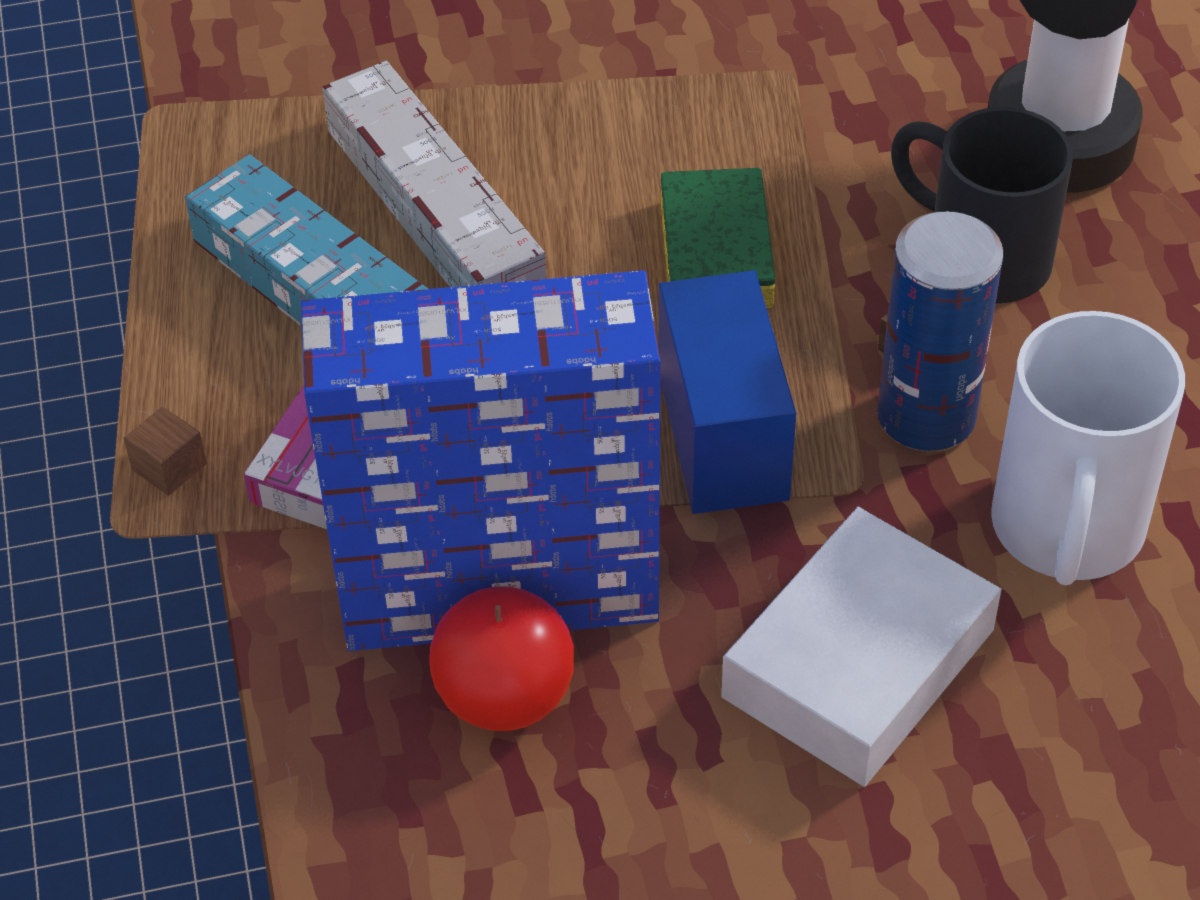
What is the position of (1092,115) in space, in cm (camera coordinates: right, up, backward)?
(28.2, 19.2, -138.4)

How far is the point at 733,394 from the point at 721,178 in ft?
0.69

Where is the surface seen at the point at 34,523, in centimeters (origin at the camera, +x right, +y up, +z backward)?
(-53.1, -6.9, -226.8)

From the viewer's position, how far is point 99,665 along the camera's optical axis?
85.22 inches

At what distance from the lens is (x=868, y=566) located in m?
1.19

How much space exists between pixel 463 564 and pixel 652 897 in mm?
182

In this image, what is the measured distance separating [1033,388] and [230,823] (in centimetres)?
105.4

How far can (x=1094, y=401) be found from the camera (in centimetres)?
123.9

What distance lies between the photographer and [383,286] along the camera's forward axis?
131.4 cm

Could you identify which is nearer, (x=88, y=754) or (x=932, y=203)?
(x=932, y=203)

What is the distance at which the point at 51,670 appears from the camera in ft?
7.09

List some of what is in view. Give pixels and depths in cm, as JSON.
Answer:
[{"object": "block", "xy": [165, 450], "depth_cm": 125.5}, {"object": "can", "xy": [938, 330], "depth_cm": 120.7}]

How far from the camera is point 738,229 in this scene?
1.35 meters

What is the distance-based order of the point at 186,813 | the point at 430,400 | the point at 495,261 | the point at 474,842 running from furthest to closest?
the point at 186,813
the point at 495,261
the point at 474,842
the point at 430,400

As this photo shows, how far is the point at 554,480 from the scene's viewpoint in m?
1.12

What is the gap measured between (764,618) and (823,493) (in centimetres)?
11.6

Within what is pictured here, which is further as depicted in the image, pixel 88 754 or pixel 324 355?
pixel 88 754

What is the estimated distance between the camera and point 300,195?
1360 millimetres
